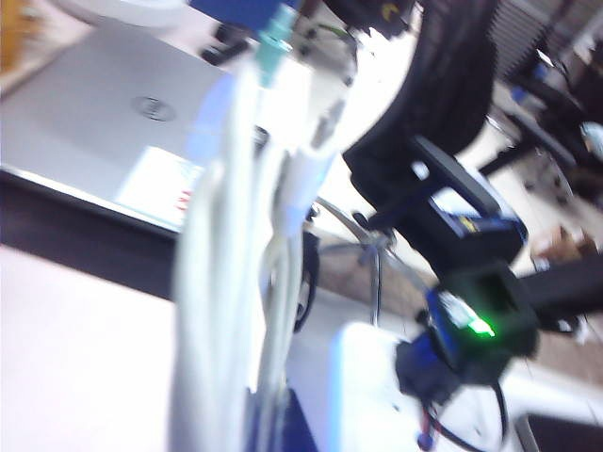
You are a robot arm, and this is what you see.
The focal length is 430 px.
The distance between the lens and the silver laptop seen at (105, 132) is 16.5 inches.
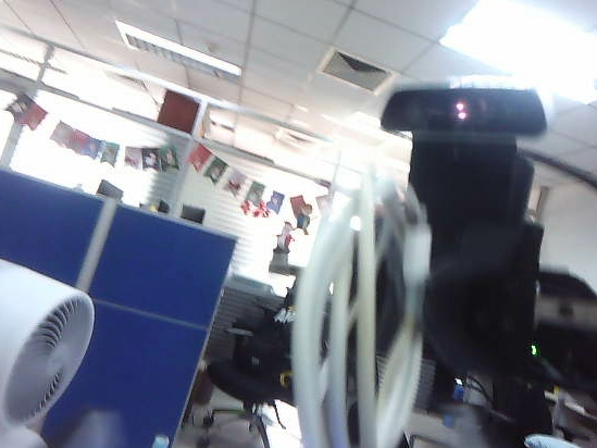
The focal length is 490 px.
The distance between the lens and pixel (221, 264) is 94.4 inches.
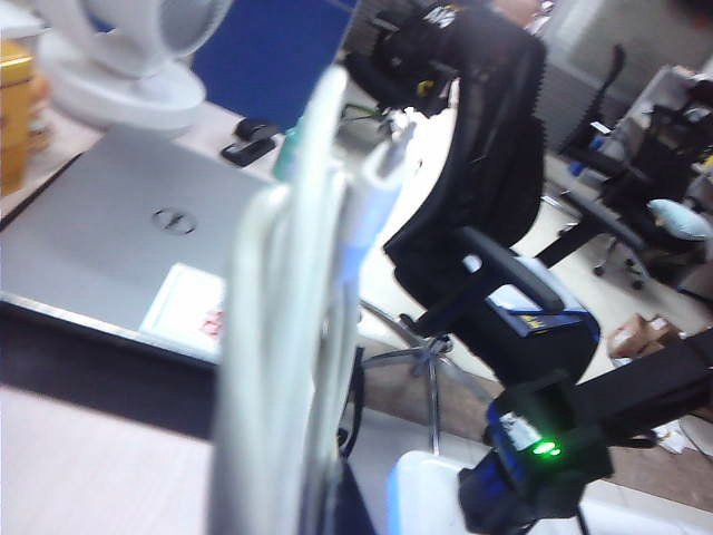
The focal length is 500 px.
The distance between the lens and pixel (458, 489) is 17.3 inches.
